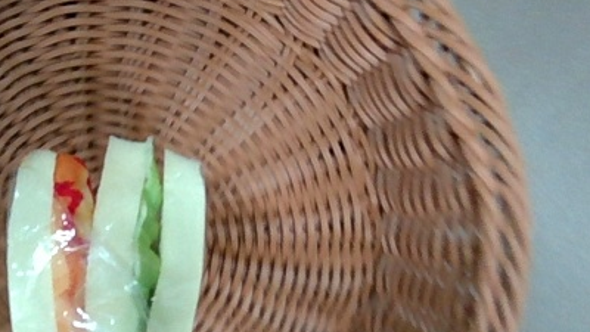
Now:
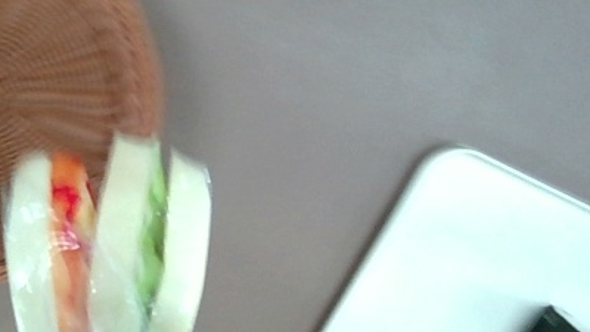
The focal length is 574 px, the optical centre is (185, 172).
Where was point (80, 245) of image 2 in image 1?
moved
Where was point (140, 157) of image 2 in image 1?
moved
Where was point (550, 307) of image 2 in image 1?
out of view
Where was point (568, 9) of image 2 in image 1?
out of view
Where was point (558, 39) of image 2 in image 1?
out of view
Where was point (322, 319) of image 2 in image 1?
out of view
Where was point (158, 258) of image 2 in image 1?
moved
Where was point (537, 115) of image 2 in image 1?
out of view
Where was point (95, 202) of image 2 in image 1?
moved
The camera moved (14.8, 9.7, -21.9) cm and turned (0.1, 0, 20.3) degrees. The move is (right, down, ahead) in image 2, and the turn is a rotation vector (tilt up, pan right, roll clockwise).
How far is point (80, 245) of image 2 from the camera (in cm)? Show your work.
Same point in image 1: it moved, so can't triangulate
Depth ≈ 14.0 cm
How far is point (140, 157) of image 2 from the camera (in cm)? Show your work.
Same point in image 1: it moved, so can't triangulate
Depth ≈ 16.2 cm
